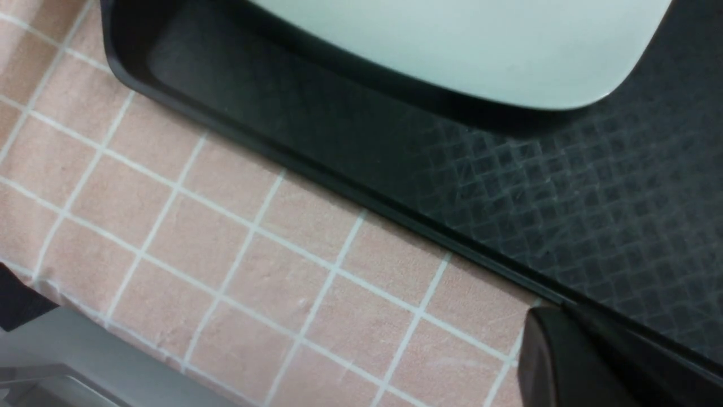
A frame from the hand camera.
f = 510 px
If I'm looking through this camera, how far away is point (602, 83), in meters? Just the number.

0.257

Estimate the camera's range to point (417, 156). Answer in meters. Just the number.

0.271

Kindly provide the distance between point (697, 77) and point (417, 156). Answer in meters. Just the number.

0.148

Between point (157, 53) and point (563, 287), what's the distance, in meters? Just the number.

0.252

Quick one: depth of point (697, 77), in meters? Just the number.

0.262

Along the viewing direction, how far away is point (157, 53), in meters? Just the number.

0.286

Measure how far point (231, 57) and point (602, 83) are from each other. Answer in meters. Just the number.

0.195

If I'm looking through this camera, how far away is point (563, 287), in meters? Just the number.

0.260

